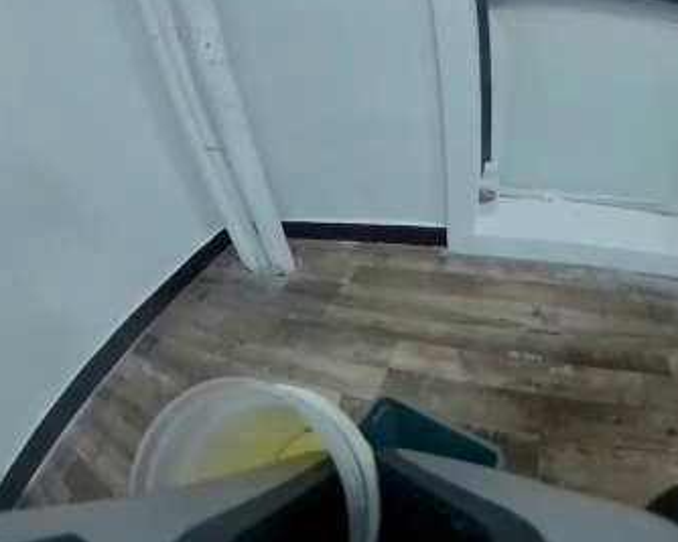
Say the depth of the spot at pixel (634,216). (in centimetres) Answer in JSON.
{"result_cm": 87.8}
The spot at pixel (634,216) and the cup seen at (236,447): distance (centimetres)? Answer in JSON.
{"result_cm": 142.3}
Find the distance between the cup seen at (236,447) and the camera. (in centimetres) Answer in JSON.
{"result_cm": 11.3}
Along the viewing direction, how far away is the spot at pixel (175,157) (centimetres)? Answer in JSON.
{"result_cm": 118.5}
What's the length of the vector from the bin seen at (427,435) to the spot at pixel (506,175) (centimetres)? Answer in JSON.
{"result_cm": 112.5}
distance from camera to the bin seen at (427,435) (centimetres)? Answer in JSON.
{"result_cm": 34.0}
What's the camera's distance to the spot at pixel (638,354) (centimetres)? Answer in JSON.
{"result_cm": 55.5}
